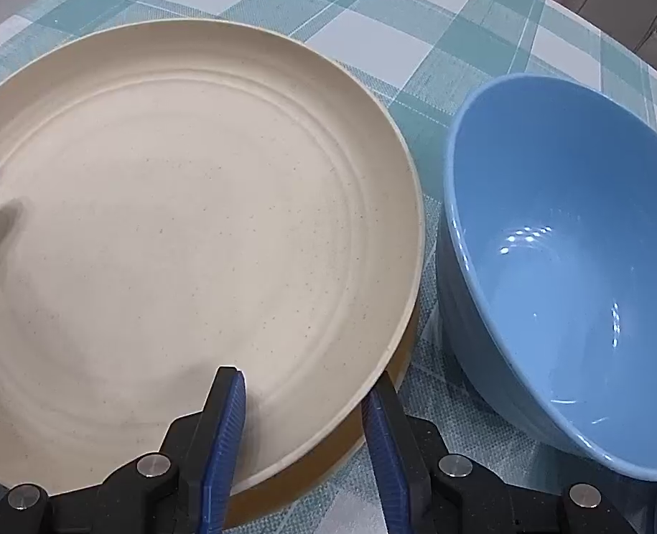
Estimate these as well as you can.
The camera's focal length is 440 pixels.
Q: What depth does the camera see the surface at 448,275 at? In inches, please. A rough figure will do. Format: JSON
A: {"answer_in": 5}
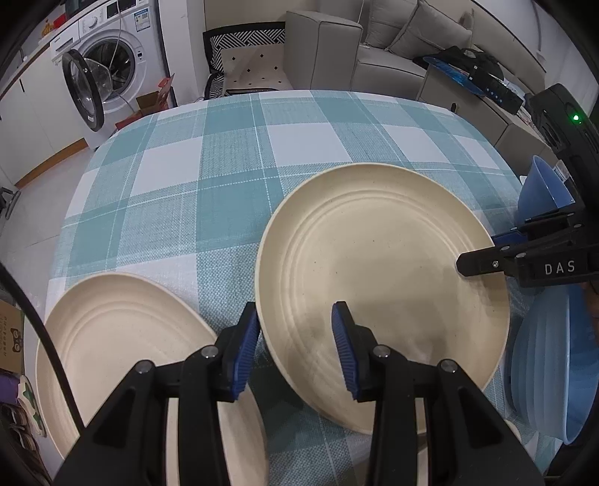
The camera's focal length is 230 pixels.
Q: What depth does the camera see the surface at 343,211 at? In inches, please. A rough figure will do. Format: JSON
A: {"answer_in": 7}
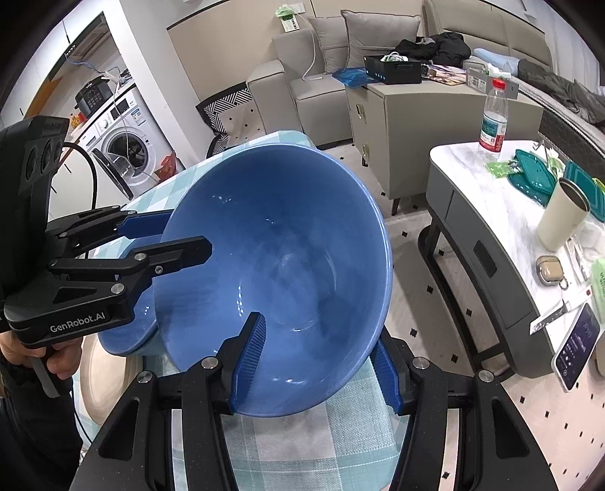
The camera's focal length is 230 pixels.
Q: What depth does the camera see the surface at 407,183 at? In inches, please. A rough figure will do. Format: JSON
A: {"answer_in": 26}
